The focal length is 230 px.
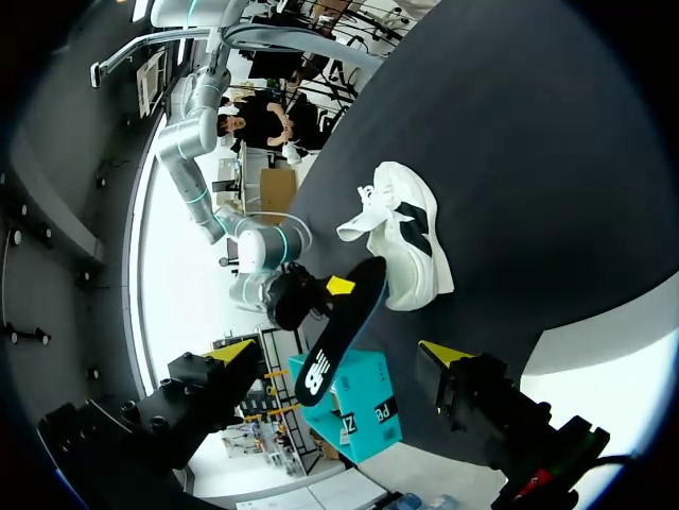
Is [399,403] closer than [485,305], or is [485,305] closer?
[485,305]

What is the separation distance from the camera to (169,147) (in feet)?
1.390

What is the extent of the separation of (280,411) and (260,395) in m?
0.366

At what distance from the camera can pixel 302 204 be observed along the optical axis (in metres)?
0.916

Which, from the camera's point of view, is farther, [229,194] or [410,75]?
[229,194]

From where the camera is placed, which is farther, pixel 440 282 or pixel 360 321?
pixel 440 282

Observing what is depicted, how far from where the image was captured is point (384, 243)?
365mm

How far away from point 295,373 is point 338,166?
0.748 metres

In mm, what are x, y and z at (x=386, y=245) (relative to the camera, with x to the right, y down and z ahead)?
(81, -24, 362)

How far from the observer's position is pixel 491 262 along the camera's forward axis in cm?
28.9

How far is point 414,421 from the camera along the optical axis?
17.13 inches

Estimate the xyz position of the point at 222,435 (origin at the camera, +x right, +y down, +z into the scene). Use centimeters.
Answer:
(-174.7, 264.8, 228.4)

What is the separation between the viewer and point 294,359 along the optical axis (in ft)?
2.306

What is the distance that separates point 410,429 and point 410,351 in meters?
0.245

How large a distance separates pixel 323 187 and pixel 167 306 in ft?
10.328

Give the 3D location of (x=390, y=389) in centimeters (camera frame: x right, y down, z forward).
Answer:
(14.0, 33.7, 50.5)

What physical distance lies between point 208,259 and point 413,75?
3.424m

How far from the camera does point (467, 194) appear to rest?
1.029 ft

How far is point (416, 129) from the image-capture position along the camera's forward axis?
379mm

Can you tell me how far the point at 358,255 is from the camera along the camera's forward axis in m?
0.603

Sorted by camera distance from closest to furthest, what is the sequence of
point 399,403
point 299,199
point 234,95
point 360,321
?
point 360,321
point 399,403
point 299,199
point 234,95

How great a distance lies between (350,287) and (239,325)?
3.105m

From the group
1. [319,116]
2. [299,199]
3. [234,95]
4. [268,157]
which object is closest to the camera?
[299,199]
